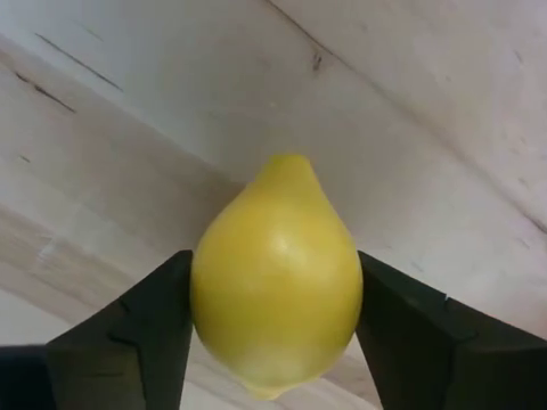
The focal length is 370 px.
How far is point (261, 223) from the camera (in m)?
0.085
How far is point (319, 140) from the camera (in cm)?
11.0
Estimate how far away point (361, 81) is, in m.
0.105
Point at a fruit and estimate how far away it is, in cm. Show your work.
Position in the image: (275, 275)
Endpoints: (211, 352), (341, 222)
Size in pixels = sqrt((341 - 211)**2 + (352 - 222)**2) = 184 px
True size ~ 4.4 cm
Depth = focal length * true size / size in pixels = 370 * 4.4 / 184 = 8.8 cm
